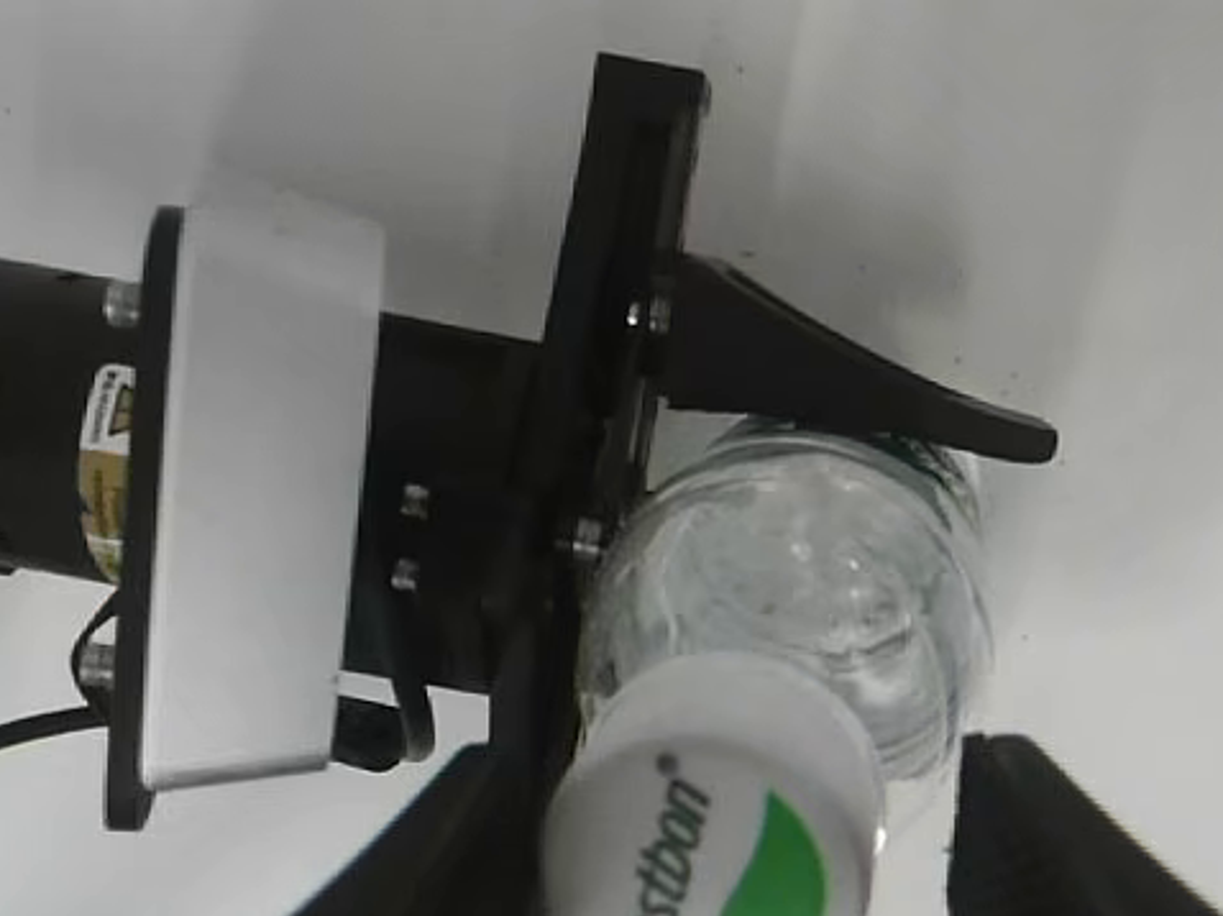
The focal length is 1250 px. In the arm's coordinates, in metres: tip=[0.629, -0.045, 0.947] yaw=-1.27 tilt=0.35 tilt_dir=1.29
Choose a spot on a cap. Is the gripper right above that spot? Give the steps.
Cap: at (710, 873)
Going straight down, the gripper lands at: (741, 830)
Offset right in the image ~ 0.002 m
Offset up in the image ~ 0.004 m
Image right, in the arm's axes = (cos(yaw), sin(yaw)) = (cos(-1.27), sin(-1.27)) = (0.296, -0.955)
Image up, in the arm's axes = (-sin(yaw), cos(yaw)) = (0.955, 0.296)
Move = offset right * image right + offset up * image up = 0.002 * (0.296, -0.955) + 0.004 * (0.955, 0.296) = (0.004, -0.001) m
Target = tip + move = (0.629, -0.045) + (0.004, -0.001) = (0.633, -0.046) m
Distance to move = sqrt(0.004**2 + (-0.001)**2) = 0.004 m
Lined up (within 0.02 m)? 0.004 < 0.02, so yes
